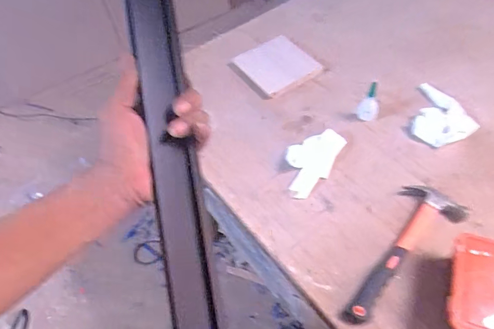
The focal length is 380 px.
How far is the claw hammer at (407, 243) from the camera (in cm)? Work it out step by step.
Opposite edges: (456, 202), (343, 319)
Real span across the view ≈ 25.2 cm
Span in the image = √((456 - 343)² + (319 - 202)²) = 163 px
Depth = focal length · real span / span in the image = 380 · 25.2 / 163 = 58.7 cm
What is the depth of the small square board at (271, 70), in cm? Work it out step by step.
Opposite edges: (231, 59), (323, 70)
Real span across the view ≈ 21.3 cm
Span in the image = √((323 - 231)² + (70 - 59)²) = 93 px
Depth = focal length · real span / span in the image = 380 · 21.3 / 93 = 87.0 cm
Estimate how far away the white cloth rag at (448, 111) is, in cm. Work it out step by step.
Opposite edges: (419, 90), (477, 124)
Real span across the view ≈ 13.5 cm
Span in the image = √((477 - 419)² + (124 - 90)²) = 67 px
Depth = focal length · real span / span in the image = 380 · 13.5 / 67 = 76.6 cm
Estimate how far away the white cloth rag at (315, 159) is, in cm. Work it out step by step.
Opposite edges: (288, 190), (343, 137)
Real span across the view ≈ 14.4 cm
Span in the image = √((343 - 288)² + (190 - 137)²) = 76 px
Depth = focal length · real span / span in the image = 380 · 14.4 / 76 = 72.0 cm
